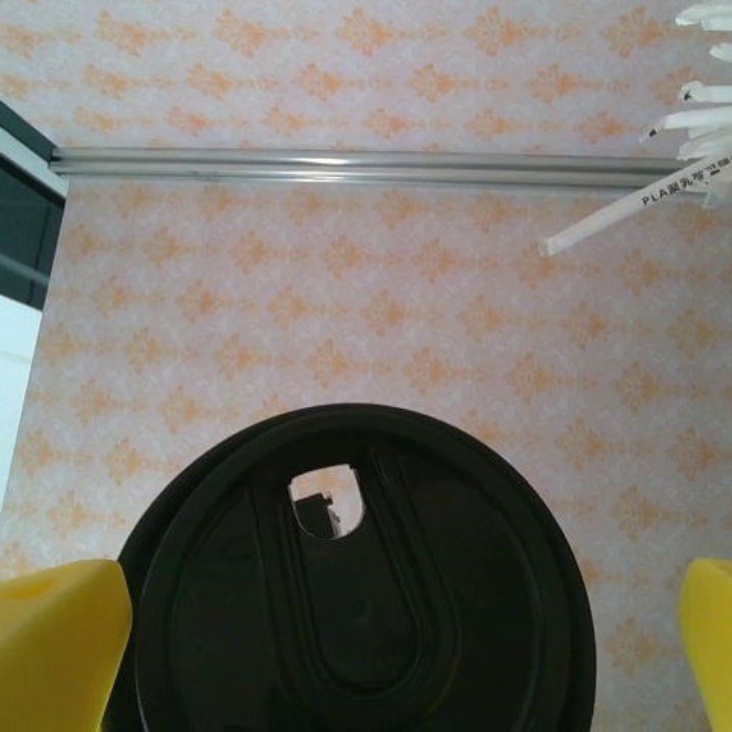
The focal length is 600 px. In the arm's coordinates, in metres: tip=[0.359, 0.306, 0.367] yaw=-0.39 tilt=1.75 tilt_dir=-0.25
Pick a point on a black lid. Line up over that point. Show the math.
Black lid: pixel (441, 616)
Where the gripper would land: (403, 585)
Gap right in the picture ≈ -0.002 m
Gap up in the picture ≈ 0.004 m
Picture right, in the arm's axes = (cos(yaw), sin(yaw)) = (cos(-0.39), sin(-0.39)) = (0.925, -0.380)
Picture up, in the arm's axes = (-sin(yaw), cos(yaw)) = (0.380, 0.925)
Move = gap right × picture right + gap up × picture up = -0.002 × (0.925, -0.380) + 0.004 × (0.380, 0.925) = (0.000, 0.004) m
Goal = tip + move = (0.359, 0.306) + (0.000, 0.004) = (0.359, 0.310) m
Distance to move = √(0.000² + 0.004²) = 0.004 m
Lined up already (within 0.02 m)? 0.004 < 0.02, so yes
